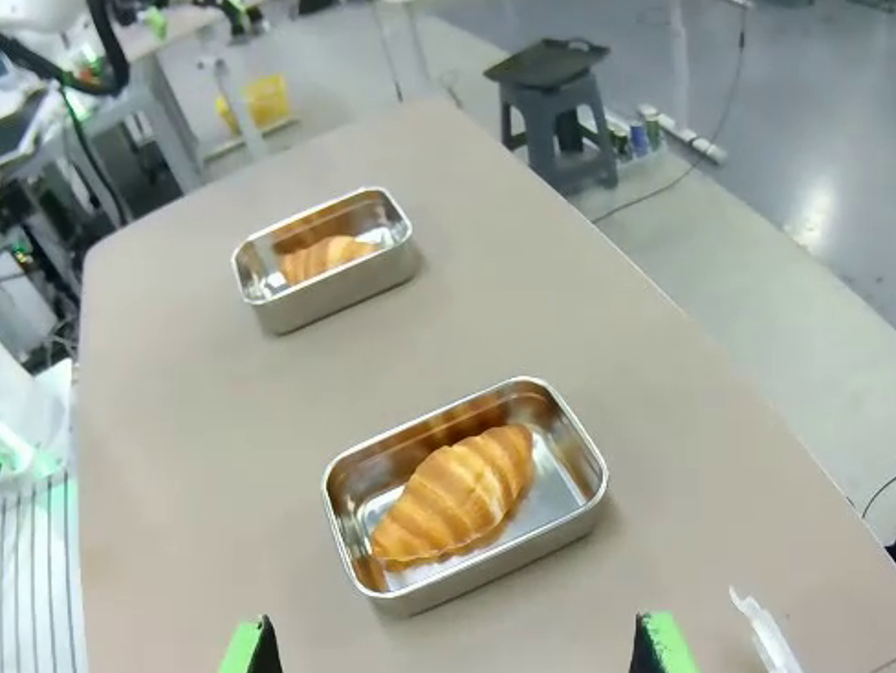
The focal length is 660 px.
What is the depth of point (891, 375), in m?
1.425
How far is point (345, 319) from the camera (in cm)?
66.1
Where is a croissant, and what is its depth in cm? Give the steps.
Pixel: (468, 486)
Opposite edges: (373, 530), (532, 467)
Apparent size = √((532 - 373)² + (530 - 467)²) = 171 px
Physical size ≈ 12.4 cm
Depth = focal length × physical size / apparent size = 660 × 12.4 / 171 = 47.9 cm
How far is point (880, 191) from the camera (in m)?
1.844
